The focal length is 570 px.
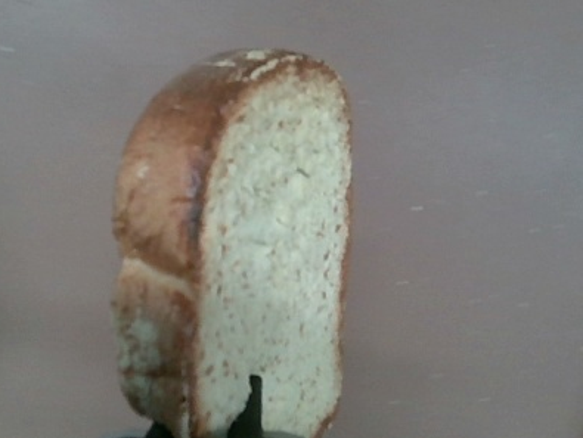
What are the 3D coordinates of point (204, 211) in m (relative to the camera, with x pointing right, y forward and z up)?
(-0.016, 0.105, 0.001)

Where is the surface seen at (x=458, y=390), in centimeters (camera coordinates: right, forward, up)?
(13.3, 46.8, -13.7)

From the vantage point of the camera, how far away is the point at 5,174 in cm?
35.1

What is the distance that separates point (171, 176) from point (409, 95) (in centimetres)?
34.2

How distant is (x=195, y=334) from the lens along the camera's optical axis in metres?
0.111

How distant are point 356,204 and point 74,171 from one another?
198mm

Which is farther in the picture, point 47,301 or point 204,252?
point 47,301

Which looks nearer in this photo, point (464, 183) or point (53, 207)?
point (53, 207)

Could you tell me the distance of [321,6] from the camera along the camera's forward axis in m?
0.393

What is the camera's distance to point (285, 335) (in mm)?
149

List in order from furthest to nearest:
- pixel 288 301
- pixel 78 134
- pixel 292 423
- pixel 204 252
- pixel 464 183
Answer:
pixel 464 183, pixel 78 134, pixel 292 423, pixel 288 301, pixel 204 252

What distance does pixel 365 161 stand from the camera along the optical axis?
1.372 ft

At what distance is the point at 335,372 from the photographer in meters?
0.181

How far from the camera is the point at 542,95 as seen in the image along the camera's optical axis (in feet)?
1.482

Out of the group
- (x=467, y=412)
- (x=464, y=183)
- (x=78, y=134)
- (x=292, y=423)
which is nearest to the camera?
(x=292, y=423)

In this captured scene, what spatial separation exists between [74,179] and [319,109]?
0.894 ft

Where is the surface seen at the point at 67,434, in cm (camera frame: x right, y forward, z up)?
(-15.4, 38.5, -14.8)

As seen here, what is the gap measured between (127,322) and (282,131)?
2.03 inches

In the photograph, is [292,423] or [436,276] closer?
[292,423]

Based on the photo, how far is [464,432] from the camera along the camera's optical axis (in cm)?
47.6

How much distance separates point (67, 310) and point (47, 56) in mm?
166

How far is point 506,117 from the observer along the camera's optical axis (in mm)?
446

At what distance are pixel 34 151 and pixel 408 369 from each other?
0.316 metres
